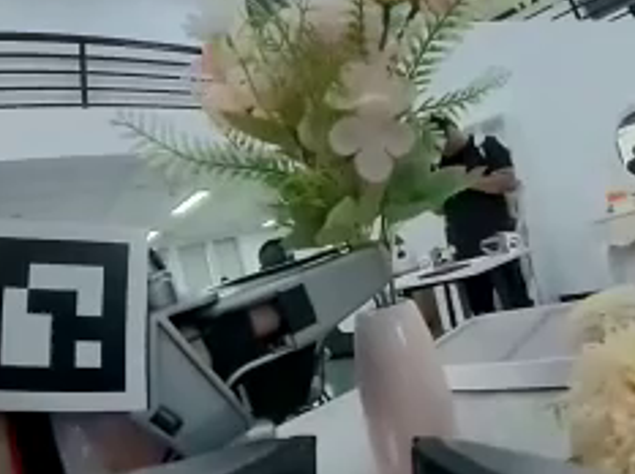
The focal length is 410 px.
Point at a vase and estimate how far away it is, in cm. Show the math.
Pixel: (399, 396)
Edge pixels: (362, 415), (452, 392)
Apparent size = √((452 - 362)² + (415 - 392)²) = 93 px
Real size ≈ 5.5 cm
Distance from the camera = focal length × real size / apparent size = 410 × 5.5 / 93 = 24.2 cm
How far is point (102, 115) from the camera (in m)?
3.104
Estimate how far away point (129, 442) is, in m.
0.123
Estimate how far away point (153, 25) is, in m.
3.858
